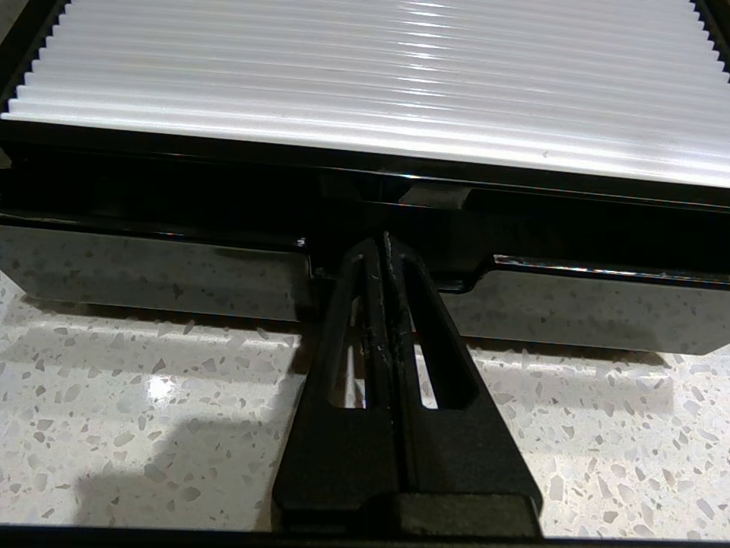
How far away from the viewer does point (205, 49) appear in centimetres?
13.1

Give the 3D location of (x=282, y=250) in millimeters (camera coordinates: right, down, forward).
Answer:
(-20, -6, 118)

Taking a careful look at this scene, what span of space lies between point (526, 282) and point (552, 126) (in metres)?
0.041

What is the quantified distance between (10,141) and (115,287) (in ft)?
0.149

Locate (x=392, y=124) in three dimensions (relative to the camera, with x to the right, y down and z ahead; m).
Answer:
(0.007, -0.037, 0.124)

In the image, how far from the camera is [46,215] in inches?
4.45

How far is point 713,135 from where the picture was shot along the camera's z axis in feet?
0.453

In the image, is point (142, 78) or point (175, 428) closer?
point (142, 78)

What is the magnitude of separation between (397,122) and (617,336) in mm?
92

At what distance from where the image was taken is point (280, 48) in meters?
0.134

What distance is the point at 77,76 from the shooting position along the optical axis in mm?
121

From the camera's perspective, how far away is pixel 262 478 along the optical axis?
0.461 ft

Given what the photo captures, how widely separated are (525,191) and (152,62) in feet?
0.327

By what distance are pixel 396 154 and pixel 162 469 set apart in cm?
10.9

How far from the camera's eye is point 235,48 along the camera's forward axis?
13.2 cm

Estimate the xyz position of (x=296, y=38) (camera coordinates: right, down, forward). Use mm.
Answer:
(-19, -65, 137)

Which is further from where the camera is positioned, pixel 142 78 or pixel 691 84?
pixel 691 84

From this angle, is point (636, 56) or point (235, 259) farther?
point (636, 56)

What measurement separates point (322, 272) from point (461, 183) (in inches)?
1.62

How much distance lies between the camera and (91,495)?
0.133 metres

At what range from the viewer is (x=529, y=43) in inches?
5.87
